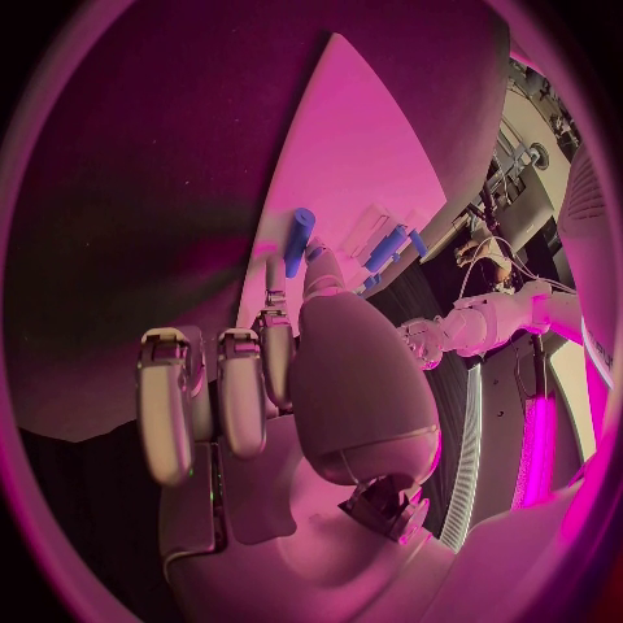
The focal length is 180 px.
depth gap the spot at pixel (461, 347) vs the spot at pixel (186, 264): 8 in.
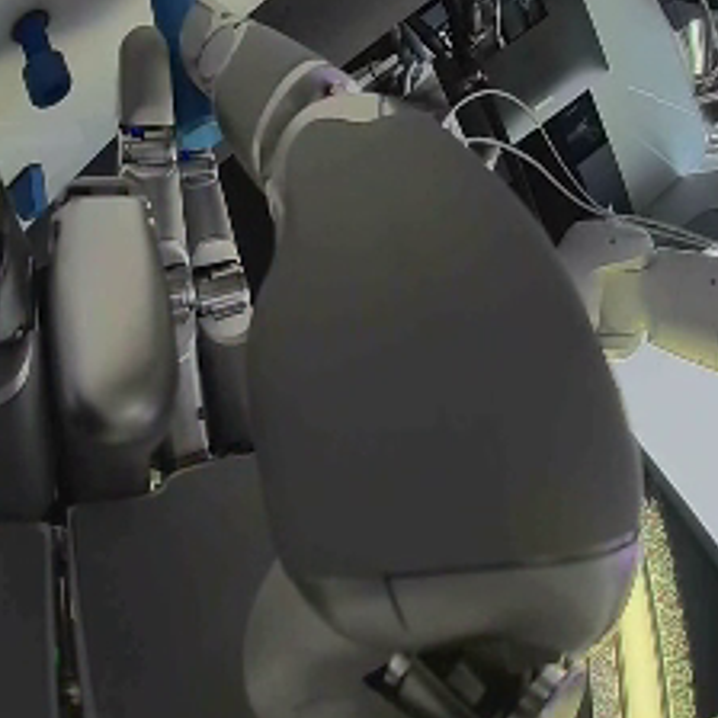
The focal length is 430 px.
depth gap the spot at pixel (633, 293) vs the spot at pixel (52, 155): 10 in.
